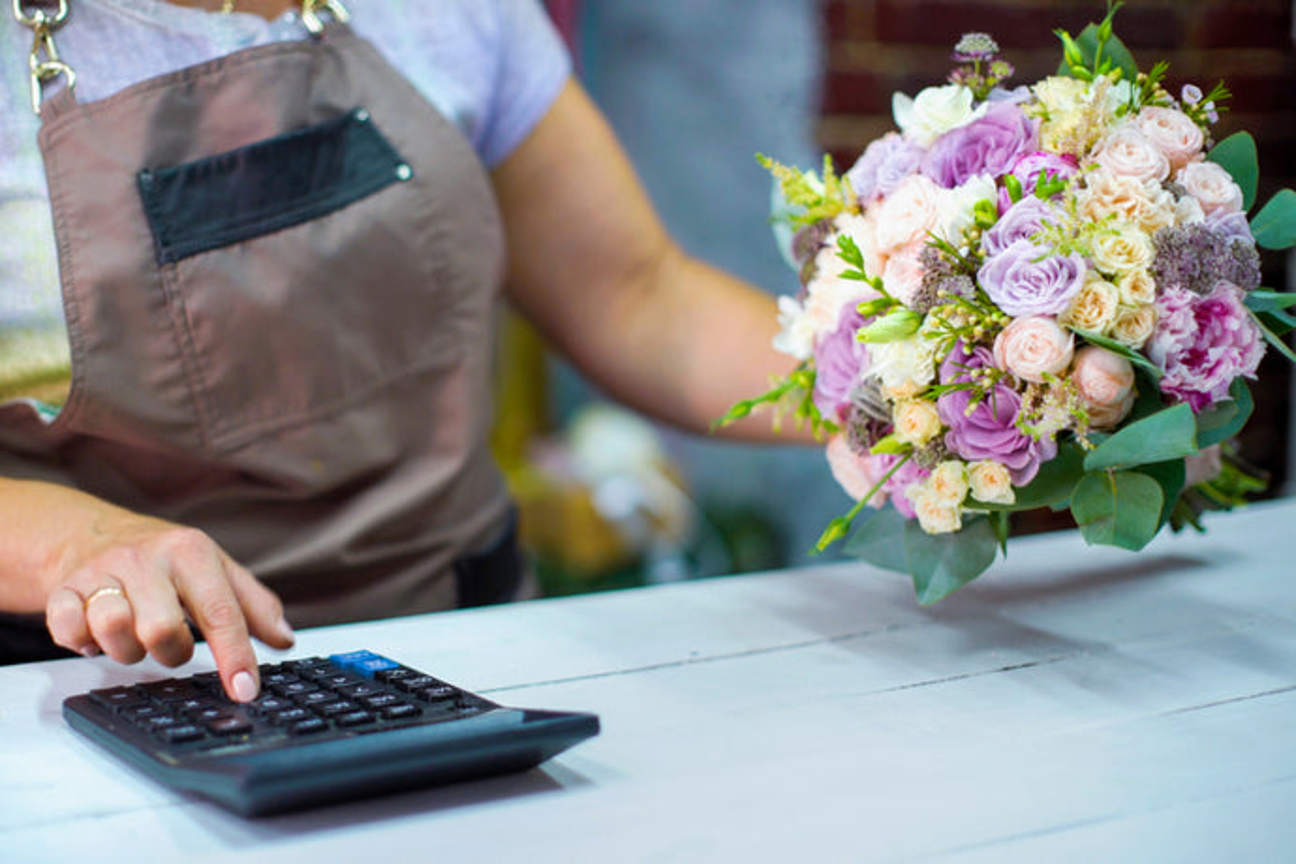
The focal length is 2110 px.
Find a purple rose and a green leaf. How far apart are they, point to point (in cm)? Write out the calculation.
Purple rose: at (988, 421), depth ≈ 103.4 cm
Green leaf: at (925, 551), depth ≈ 110.1 cm
Difference across the image ≈ 7.1 cm
Depth difference = 110.1 - 103.4 = 6.7 cm
Total distance = √(difference across the image² + depth difference²) = √(7.1² + 6.7²) = 9.8 cm
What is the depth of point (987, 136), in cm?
107.3
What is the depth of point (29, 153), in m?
1.212
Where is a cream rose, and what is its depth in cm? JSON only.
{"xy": [1126, 201], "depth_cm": 102.2}
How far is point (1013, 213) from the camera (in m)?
1.026
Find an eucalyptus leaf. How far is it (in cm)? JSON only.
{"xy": [1148, 440], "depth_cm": 99.6}
